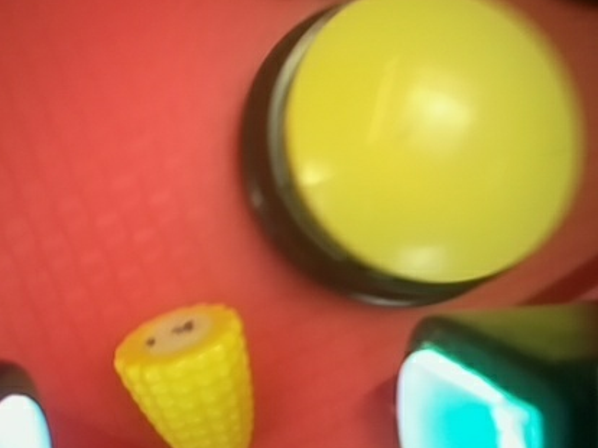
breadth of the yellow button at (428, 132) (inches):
2.8
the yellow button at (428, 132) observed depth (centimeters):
10.5
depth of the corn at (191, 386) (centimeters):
10.7
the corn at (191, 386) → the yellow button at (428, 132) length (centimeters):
7.8
